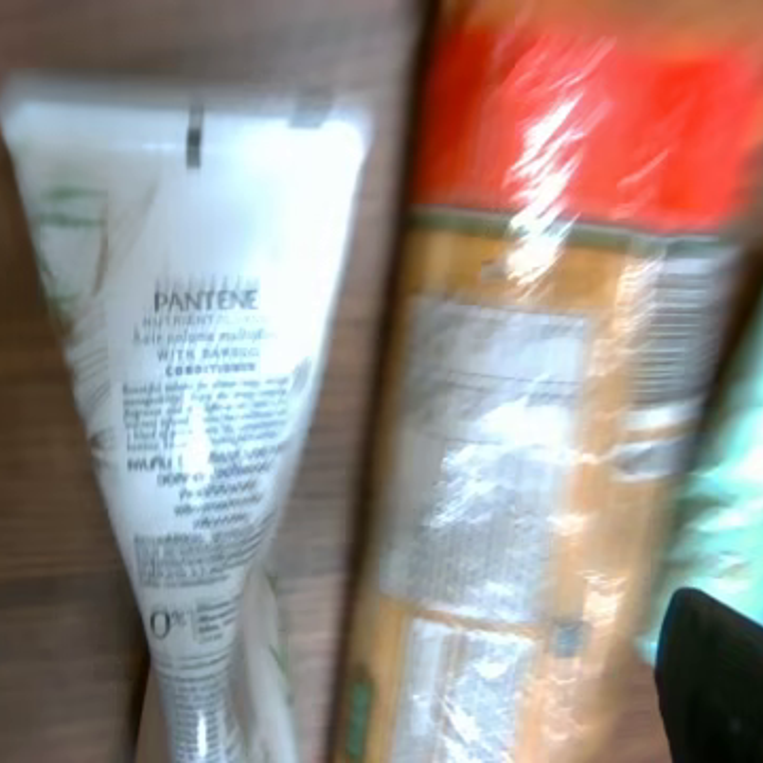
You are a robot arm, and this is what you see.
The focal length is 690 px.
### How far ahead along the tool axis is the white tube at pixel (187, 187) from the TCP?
Around 8.2 cm forward.

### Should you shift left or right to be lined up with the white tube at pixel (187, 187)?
Going by the photo, left.

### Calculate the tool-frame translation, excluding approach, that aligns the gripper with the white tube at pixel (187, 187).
You'd move 2.7 cm left and 4.5 cm up.

